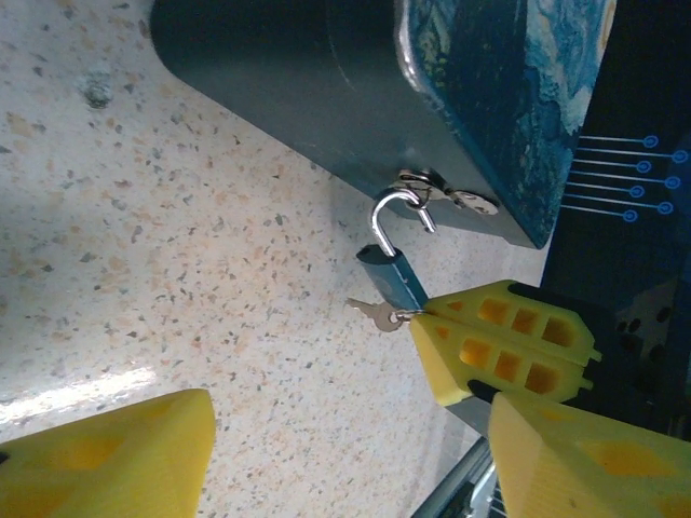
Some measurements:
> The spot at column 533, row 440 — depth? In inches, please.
approximately 2.9 in
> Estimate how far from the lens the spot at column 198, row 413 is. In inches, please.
approximately 3.4 in
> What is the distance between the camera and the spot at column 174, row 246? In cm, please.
approximately 12.4 cm
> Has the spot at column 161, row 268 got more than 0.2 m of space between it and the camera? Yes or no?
no
